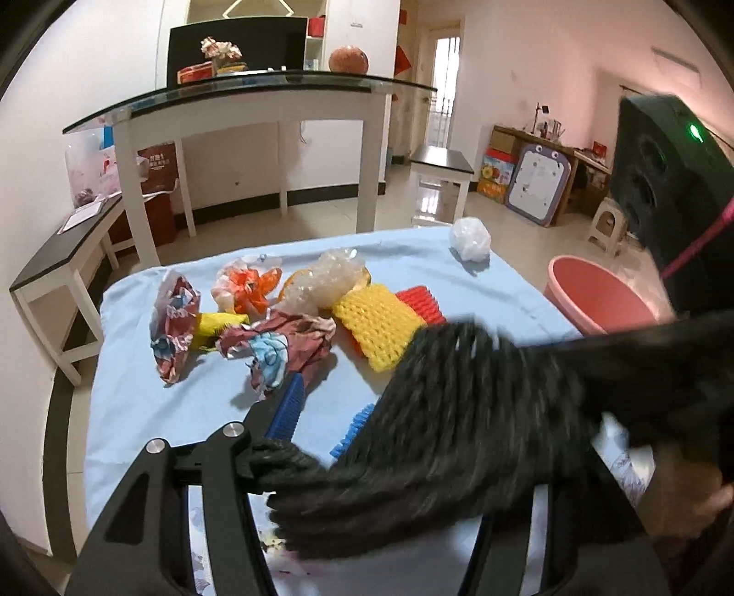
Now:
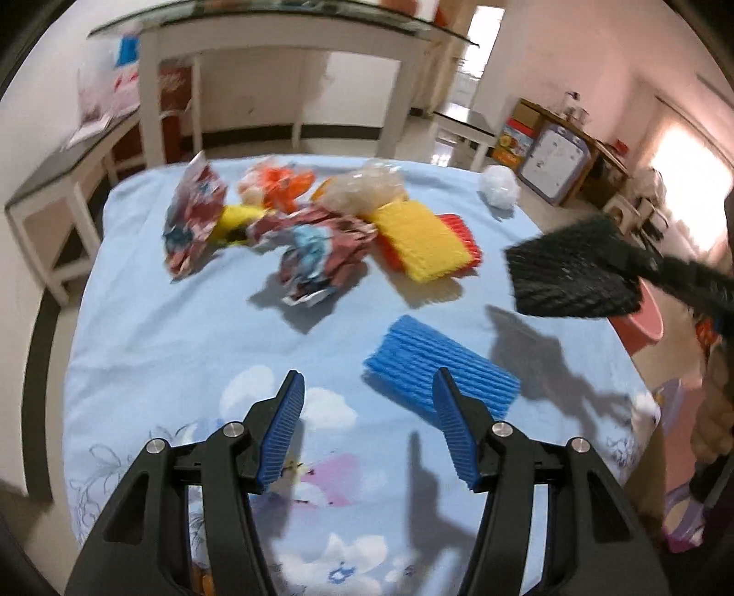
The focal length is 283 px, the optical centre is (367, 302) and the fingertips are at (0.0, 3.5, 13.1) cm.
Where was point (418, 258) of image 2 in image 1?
[376, 348]
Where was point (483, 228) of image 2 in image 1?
[456, 289]
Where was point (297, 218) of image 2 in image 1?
[259, 328]
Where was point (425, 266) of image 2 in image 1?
[383, 355]
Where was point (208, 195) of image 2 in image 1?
[182, 308]
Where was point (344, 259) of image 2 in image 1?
[306, 360]
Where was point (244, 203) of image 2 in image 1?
[218, 308]
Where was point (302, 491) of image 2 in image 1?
[283, 564]
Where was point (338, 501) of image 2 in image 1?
[314, 572]
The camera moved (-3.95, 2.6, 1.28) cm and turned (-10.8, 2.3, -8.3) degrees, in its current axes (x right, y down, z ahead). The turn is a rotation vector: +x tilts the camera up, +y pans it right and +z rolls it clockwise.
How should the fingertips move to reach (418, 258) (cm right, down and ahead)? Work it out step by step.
Same point in image 1: (376, 348)
Lens distortion: small
Without the rotation = (376, 348) rotated by (10.8, -2.3, 8.3) degrees = (362, 294)
Disparity in x = 362 - 418 = -56 px
Pixels from centre = 362 - 367 = -5 px
Depth = (focal length · move right - pixels from centre · move ahead) / disparity = (283 · (-3.95) - (-5) · 1.28) / (-56) = (-1117.85 - (-6.4)) / (-56) = -1111.45 / (-56) = 19.8 cm
Right of the camera = (x - centre x) · depth / focal length = (418 - 367) · 19.8 / 283 = 3.6 cm
Down from the camera = (y - centre y) · depth / focal length = (258 - 302) · 19.8 / 283 = -3.1 cm
Offset = (right, down, depth) - fingertips = (3.6, -3.1, 19.8) - (0.0, 3.5, 13.1) = (3.6, -6.6, 6.7) cm
Would the fingertips close on that exact spot? no
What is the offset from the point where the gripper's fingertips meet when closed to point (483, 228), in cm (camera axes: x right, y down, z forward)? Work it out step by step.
Same point in image 1: (456, 289)
Lens distortion: too large to triangulate
Depth by eye ≈ 29.9 cm
Right of the camera ≈ 13.3 cm
Down from the camera ≈ -8.5 cm
Offset = (right, down, depth) - fingertips = (13.3, -8.5, 29.9) - (0.0, 3.5, 13.1) = (13.3, -12.0, 16.8) cm
Would the fingertips close on that exact spot? no
